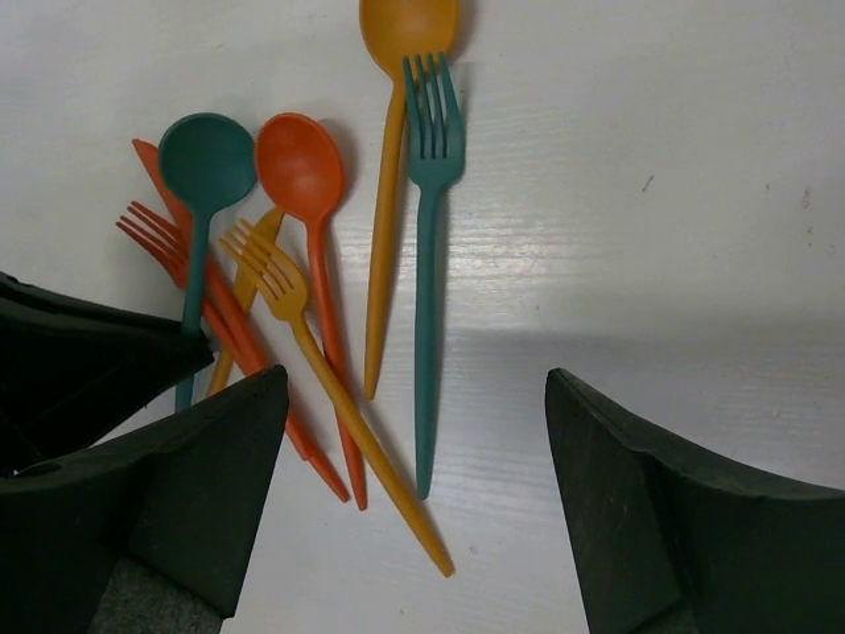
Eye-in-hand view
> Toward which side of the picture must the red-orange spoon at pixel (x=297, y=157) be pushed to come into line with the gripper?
right
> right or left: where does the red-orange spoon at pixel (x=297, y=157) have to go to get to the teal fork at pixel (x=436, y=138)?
right
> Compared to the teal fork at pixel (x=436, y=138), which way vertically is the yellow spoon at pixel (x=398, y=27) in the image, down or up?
up
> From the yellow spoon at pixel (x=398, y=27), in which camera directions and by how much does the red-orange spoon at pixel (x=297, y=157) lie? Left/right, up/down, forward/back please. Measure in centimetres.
left by 4.4, down by 4.4 and forward by 2.0
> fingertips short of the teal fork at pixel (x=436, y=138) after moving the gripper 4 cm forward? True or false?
true
